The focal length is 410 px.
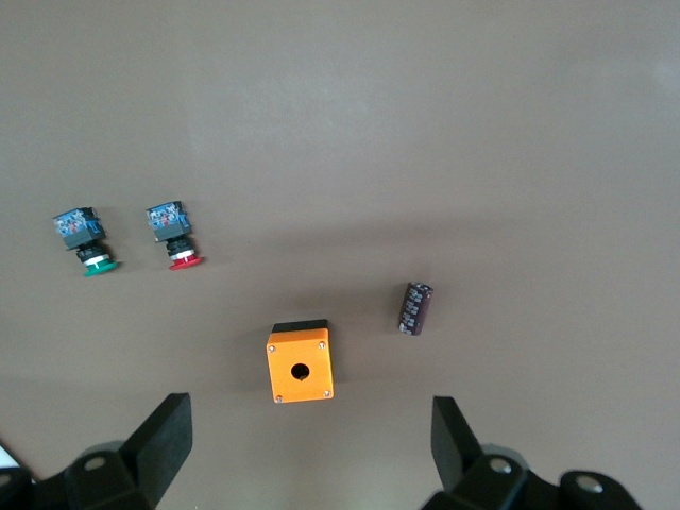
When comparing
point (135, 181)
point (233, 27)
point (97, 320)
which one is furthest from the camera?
point (97, 320)

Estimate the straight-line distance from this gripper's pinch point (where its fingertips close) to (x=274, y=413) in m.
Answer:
0.44

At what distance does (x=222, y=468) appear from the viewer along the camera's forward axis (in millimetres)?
587

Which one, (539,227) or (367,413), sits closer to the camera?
(539,227)

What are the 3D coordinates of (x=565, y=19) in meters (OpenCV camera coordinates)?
(0.252, -0.268, 0.461)

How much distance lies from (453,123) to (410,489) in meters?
0.52

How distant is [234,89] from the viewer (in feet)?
1.54

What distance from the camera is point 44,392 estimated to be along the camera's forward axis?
21.65 inches

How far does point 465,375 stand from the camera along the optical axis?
1.846ft

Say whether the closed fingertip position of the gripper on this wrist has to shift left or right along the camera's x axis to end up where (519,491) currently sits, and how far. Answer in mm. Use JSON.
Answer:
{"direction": "right", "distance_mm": 53}

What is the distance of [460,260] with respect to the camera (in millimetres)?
524

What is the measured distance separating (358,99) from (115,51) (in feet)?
0.91

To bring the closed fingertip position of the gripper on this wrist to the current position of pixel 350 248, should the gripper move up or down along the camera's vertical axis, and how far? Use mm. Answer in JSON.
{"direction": "up", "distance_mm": 70}

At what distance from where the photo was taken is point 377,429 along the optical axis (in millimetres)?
579

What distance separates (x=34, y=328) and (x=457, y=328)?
21.77 inches

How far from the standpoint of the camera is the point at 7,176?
483mm

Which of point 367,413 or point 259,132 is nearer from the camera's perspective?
point 259,132

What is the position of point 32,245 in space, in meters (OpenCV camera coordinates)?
(-0.384, -0.013, 0.504)

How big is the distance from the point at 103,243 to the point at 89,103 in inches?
6.48

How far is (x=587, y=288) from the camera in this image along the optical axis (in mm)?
538

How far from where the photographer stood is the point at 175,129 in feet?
1.56

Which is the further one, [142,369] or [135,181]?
[142,369]

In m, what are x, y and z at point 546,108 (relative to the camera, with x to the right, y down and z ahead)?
(0.241, -0.175, 0.483)

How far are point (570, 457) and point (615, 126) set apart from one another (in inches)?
18.32

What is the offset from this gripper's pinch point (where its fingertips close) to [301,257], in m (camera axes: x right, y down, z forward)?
(-0.041, -0.058, 0.353)

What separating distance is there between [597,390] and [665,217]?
0.823ft

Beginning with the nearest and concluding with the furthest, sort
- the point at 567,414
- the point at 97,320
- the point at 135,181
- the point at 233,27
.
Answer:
the point at 233,27 → the point at 135,181 → the point at 97,320 → the point at 567,414
